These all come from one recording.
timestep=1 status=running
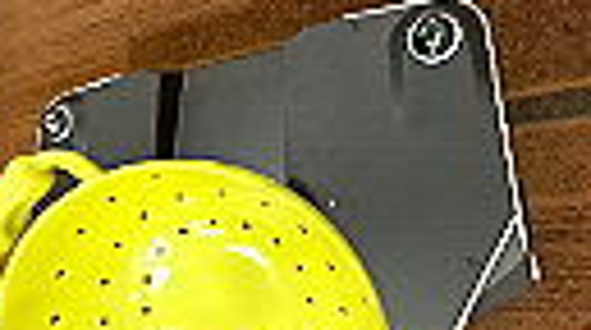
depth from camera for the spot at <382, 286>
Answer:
About 403 mm
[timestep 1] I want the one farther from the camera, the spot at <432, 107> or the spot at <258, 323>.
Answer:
The spot at <432, 107>
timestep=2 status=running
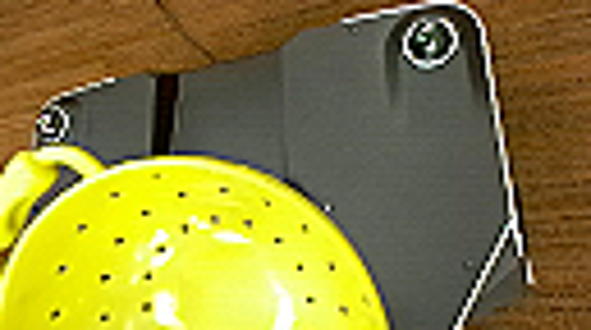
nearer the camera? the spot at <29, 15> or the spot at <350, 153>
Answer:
The spot at <350, 153>
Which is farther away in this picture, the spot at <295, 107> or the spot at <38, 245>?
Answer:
The spot at <295, 107>
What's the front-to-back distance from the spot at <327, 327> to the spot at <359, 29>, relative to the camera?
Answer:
About 336 mm
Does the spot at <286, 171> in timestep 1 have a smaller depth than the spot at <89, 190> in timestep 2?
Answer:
No
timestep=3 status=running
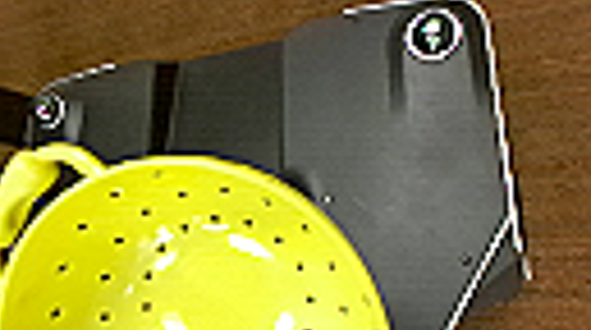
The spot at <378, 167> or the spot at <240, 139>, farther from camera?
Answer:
The spot at <240, 139>
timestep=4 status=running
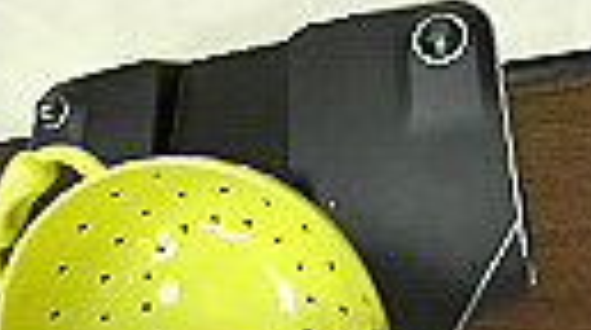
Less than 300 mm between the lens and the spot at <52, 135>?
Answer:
No
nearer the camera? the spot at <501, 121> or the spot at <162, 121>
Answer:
The spot at <501, 121>
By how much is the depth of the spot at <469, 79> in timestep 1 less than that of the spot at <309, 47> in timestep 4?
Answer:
74 mm
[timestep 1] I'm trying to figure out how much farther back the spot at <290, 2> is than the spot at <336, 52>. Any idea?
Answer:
About 175 mm
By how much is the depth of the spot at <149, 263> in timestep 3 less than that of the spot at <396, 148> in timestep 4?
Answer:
267 mm
